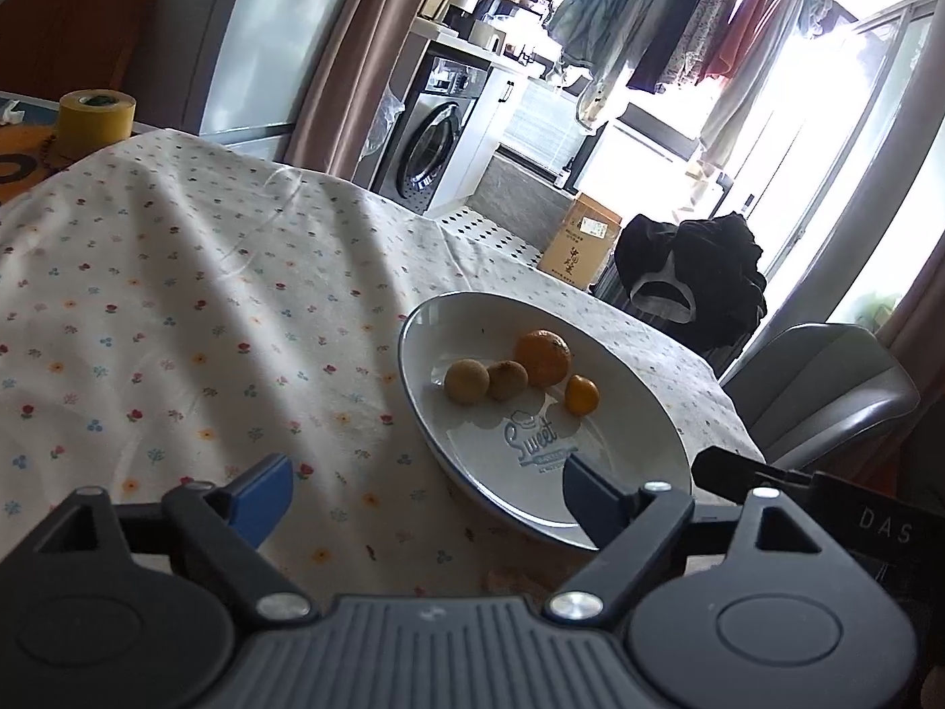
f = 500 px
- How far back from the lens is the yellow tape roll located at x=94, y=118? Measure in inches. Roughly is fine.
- It's 13 inches away.
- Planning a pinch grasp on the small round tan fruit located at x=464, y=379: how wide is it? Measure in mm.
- It measures about 27 millimeters.
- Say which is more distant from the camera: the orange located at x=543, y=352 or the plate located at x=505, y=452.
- My answer is the orange.
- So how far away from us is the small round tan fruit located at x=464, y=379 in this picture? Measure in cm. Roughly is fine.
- Roughly 29 centimeters from the viewpoint.
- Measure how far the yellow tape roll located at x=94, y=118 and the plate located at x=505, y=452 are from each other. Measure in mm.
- ~433 millimeters
